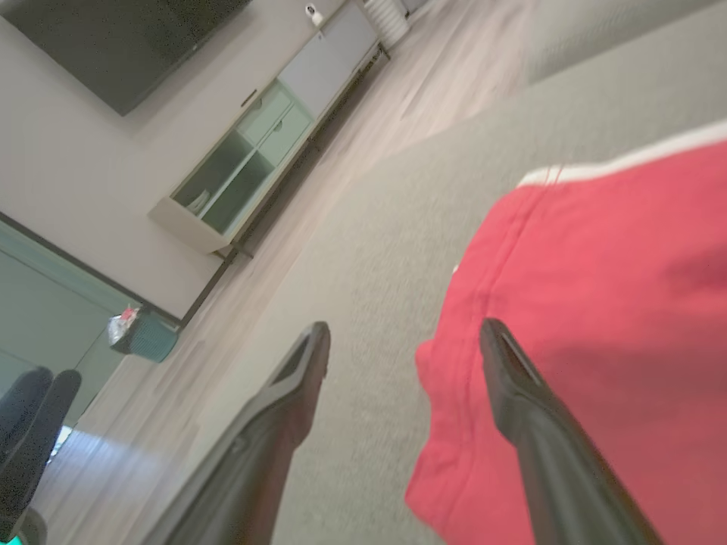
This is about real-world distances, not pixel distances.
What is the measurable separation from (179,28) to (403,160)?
8.046 feet

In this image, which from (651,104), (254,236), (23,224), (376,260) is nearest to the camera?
(651,104)

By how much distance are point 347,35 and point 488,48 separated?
140.4 cm

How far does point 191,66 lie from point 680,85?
269.5 cm

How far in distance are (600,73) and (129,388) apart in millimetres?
2647

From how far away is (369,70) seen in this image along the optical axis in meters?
3.278

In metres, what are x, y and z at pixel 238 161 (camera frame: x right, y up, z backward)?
(-0.679, 0.602, -2.162)

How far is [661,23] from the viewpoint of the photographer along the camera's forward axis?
1.206 ft

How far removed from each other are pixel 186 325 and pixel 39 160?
1042mm

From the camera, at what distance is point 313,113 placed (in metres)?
2.443

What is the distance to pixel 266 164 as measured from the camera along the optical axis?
223.8 cm

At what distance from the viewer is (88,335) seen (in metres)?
2.365

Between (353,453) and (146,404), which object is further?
(146,404)

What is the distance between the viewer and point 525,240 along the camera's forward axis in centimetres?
12.5

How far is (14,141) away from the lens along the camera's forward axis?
1853 millimetres

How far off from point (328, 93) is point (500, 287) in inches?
105.76

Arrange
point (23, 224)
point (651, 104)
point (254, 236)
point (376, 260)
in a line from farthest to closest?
point (254, 236) → point (23, 224) → point (376, 260) → point (651, 104)

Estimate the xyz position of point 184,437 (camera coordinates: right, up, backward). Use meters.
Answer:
(-0.654, -0.606, -1.377)

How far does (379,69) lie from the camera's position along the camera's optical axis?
3.057 meters

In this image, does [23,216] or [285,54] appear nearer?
[23,216]

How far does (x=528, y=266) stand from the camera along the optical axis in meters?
0.119

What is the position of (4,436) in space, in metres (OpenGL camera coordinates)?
(-0.165, -0.075, -0.174)

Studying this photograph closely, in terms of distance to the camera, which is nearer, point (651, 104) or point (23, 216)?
point (651, 104)
